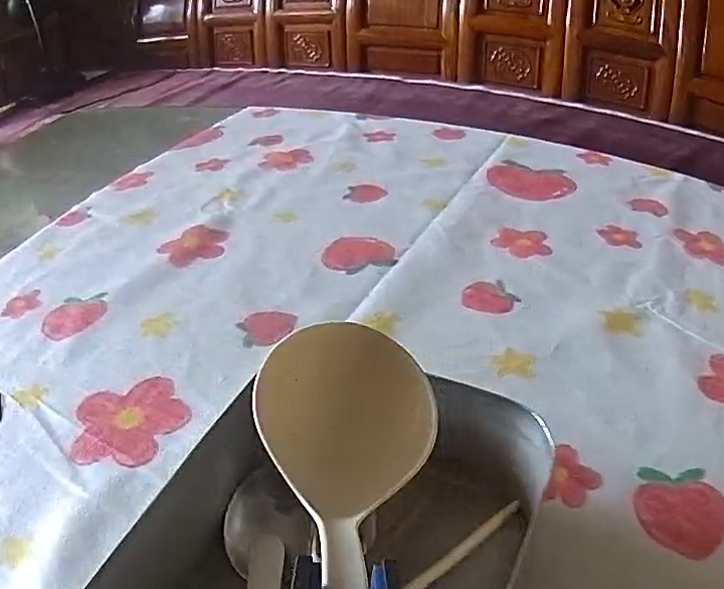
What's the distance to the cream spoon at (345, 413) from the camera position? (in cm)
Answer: 16.4 centimeters
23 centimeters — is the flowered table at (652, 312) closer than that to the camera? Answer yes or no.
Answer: no
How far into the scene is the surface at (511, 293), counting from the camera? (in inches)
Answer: 15.1 inches
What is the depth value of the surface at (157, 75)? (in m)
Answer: 1.535 meters
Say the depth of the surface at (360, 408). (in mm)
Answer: 166 millimeters
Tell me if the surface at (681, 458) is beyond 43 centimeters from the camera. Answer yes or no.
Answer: no
